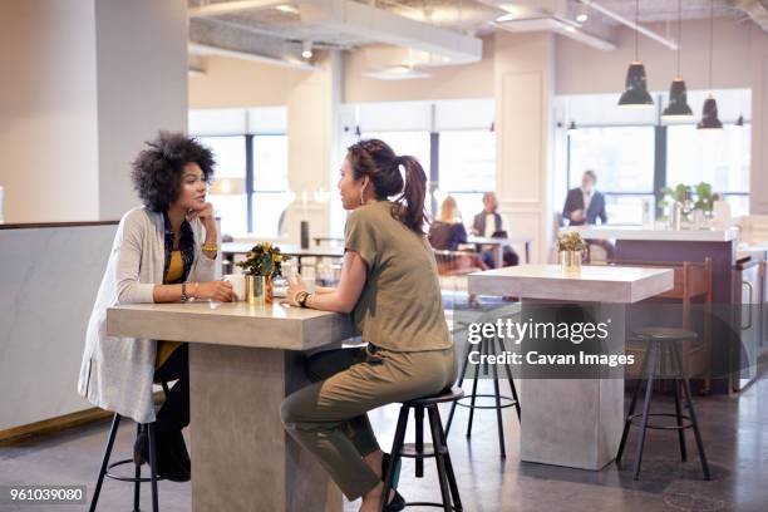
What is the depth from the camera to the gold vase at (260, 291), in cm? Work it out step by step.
Edge pixels: (259, 275), (259, 305)
Real span parallel to the image plane ≈ 10.4 cm
Apparent span = 305 − 275 = 30 px
Focal length ≈ 990 px
Depth = focal length × real span ÷ apparent span = 990 × 10.4 ÷ 30 = 343.2 cm
